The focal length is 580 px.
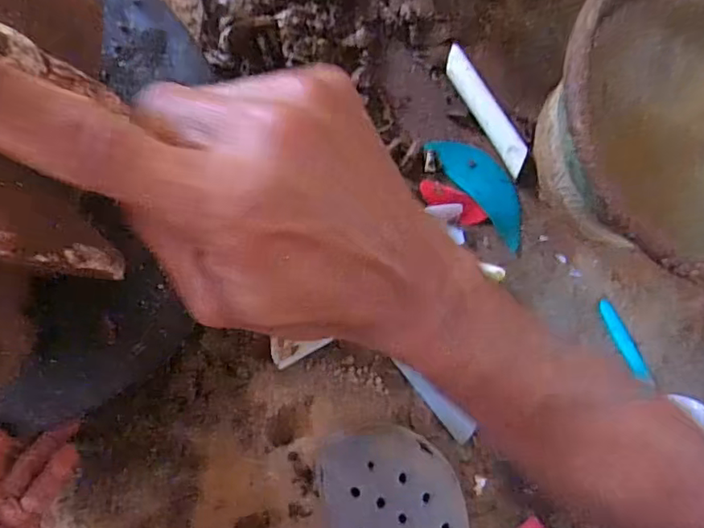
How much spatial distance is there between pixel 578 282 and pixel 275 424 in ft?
1.00

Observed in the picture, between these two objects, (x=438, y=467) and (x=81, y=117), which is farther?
(x=438, y=467)

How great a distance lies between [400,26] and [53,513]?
49.8 cm

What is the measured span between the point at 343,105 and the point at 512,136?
34.7 centimetres

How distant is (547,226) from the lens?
0.54 m

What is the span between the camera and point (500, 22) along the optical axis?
542 millimetres

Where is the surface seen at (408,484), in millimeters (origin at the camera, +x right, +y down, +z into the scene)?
(44, 172, 455)

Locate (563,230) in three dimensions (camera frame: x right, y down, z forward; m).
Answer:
(0.195, -0.031, 0.535)

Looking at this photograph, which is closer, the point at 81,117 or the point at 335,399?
the point at 81,117

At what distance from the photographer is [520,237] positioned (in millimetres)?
538

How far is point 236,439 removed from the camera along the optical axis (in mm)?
483

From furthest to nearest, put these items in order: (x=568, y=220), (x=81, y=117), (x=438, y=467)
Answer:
(x=568, y=220) > (x=438, y=467) > (x=81, y=117)

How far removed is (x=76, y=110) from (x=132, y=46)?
11.14 inches

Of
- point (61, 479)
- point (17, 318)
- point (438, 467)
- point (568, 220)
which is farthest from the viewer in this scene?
point (568, 220)

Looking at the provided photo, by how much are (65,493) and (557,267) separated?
1.507 ft

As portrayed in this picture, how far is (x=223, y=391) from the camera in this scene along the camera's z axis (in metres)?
0.48

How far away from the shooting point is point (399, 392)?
0.52m

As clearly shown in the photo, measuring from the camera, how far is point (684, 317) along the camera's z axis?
56.0 cm

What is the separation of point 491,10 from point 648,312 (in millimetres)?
322

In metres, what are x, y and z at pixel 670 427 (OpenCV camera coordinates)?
(0.284, 0.146, 0.518)

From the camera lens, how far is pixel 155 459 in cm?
47.0

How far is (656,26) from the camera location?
47.9 centimetres

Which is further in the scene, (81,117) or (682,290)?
(682,290)
